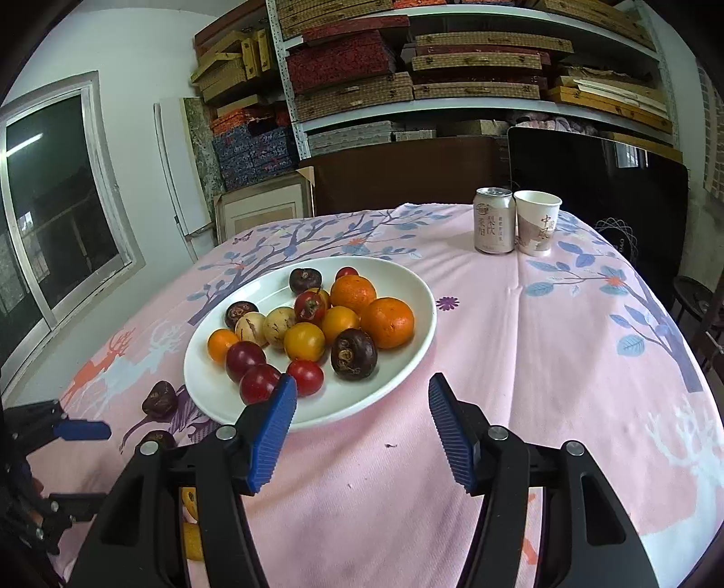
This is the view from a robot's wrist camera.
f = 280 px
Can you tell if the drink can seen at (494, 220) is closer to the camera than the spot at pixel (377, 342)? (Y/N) N
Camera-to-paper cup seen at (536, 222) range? 31.4 centimeters
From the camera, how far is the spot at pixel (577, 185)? 75.4 centimeters
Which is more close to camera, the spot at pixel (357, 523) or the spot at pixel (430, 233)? the spot at pixel (357, 523)
